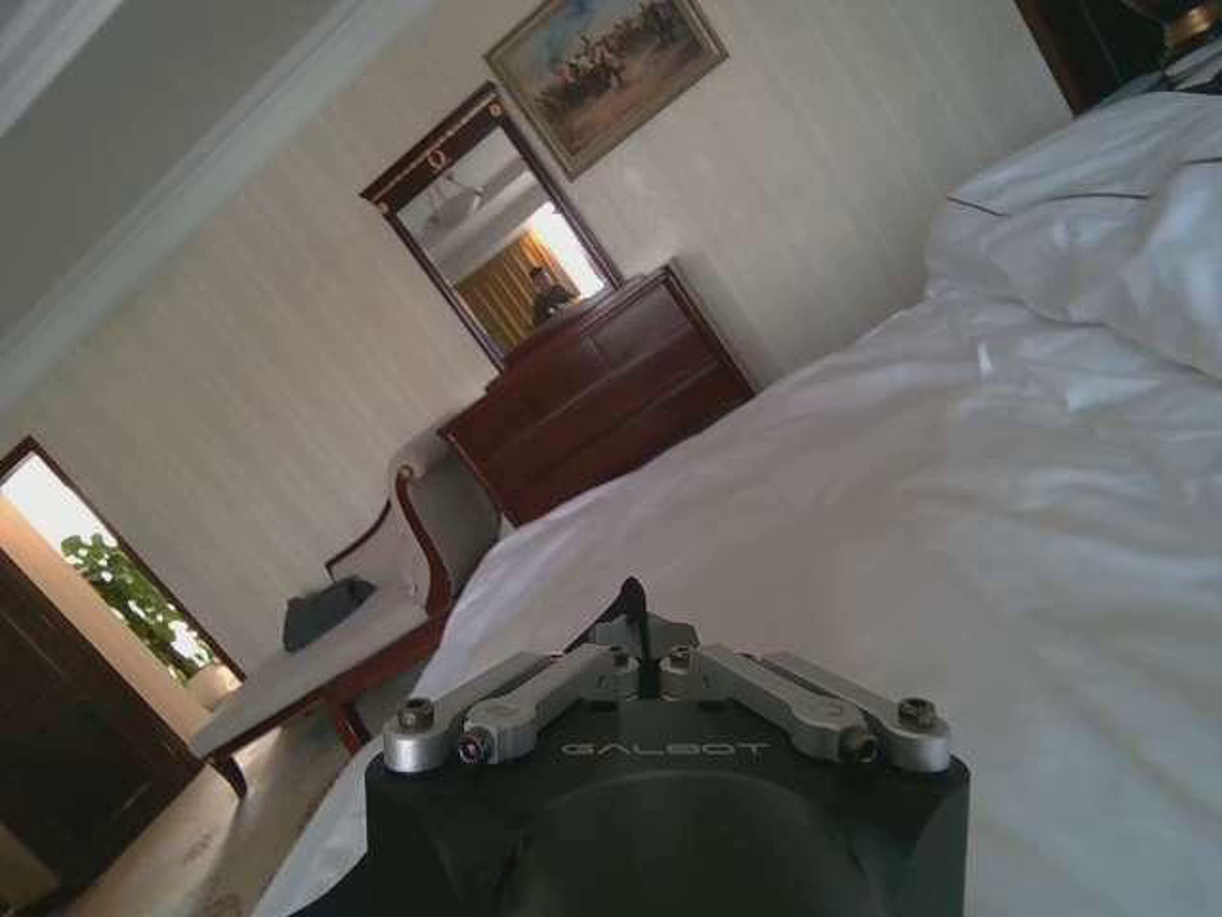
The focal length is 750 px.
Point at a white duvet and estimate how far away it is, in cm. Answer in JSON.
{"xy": [965, 514], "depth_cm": 62.0}
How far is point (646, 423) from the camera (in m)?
2.993
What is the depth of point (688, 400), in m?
2.938
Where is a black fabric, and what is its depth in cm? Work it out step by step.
Location: (312, 616)
Edges: (283, 632), (361, 580)
Apparent size = sqrt((361 - 283)^2 + (632 - 580)^2) = 94 px
Physical size: about 44.7 cm
Distance from the camera = focal length * physical size / apparent size = 750 * 44.7 / 94 = 356.6 cm
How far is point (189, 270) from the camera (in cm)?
350.2
